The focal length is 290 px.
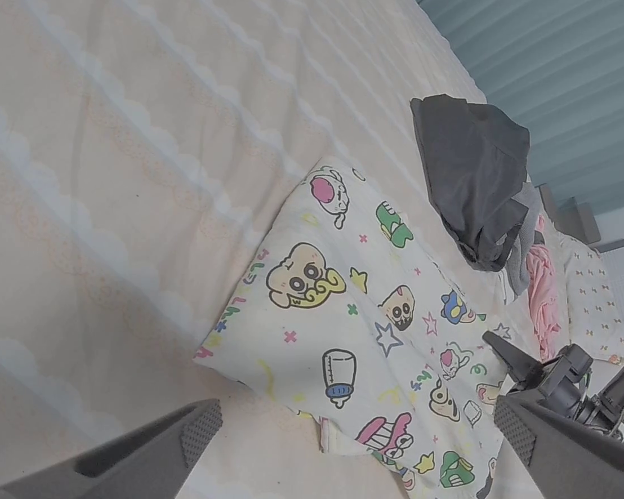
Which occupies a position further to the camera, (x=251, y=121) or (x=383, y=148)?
(x=383, y=148)

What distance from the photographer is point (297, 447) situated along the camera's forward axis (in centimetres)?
17.7

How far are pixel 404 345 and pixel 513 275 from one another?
0.398 m

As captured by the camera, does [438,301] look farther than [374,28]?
No

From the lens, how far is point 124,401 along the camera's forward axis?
0.132 metres

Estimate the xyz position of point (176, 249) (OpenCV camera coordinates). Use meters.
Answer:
(-0.085, 0.000, 0.177)

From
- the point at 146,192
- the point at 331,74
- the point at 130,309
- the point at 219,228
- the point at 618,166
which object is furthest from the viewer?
the point at 618,166

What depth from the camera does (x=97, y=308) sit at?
13.9 centimetres

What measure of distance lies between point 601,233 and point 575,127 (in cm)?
72.9

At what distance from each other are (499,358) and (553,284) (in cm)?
51.3

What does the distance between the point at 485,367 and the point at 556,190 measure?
74.43 inches

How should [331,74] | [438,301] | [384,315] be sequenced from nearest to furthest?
1. [384,315]
2. [438,301]
3. [331,74]

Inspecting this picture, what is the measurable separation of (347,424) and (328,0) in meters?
0.587

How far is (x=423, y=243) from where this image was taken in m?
0.351

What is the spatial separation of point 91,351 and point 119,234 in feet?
0.219

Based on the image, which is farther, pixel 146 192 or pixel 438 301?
pixel 438 301

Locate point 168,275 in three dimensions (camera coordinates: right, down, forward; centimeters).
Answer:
(-8.6, 1.5, 16.9)

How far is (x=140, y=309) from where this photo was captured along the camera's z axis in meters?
0.153

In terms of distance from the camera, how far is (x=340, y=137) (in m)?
0.312

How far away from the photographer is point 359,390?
175mm

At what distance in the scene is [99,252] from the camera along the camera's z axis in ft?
0.486

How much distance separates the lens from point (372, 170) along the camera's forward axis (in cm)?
33.1

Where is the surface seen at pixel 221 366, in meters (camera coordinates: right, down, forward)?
(-0.053, 0.066, 0.158)
